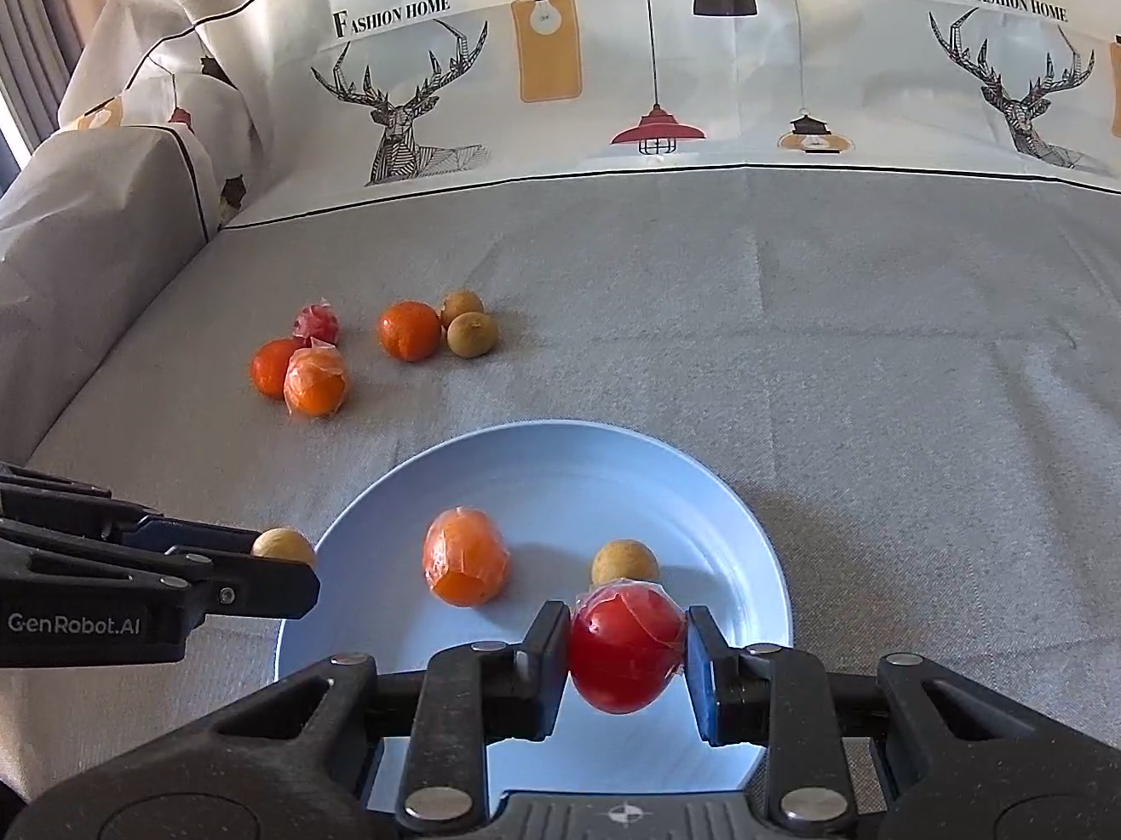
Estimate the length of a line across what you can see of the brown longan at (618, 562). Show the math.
Actual size ≈ 2.6 cm
Edges: (590, 565), (656, 559)
Apparent size = √((656 - 590)² + (565 - 559)²) = 66 px
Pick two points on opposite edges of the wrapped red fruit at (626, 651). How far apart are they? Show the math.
Actual size ≈ 3.0 cm
Edges: (620, 714), (633, 579)
Apparent size = √((633 - 620)² + (714 - 579)²) = 136 px
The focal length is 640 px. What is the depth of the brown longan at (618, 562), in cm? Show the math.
Distance = focal length × actual size / apparent size = 640 × 2.6 / 66 = 25.2 cm
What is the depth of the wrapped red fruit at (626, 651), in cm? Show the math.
Distance = focal length × actual size / apparent size = 640 × 3.0 / 136 = 14.1 cm
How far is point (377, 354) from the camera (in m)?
0.38
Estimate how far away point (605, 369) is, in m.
0.34
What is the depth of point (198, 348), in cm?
40.1
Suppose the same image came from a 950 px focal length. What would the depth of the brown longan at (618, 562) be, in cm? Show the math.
Distance = focal length × actual size / apparent size = 950 × 2.6 / 66 = 37.4 cm
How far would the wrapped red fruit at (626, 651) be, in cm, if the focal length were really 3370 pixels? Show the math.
Distance = focal length × actual size / apparent size = 3370 × 3.0 / 136 = 74.3 cm
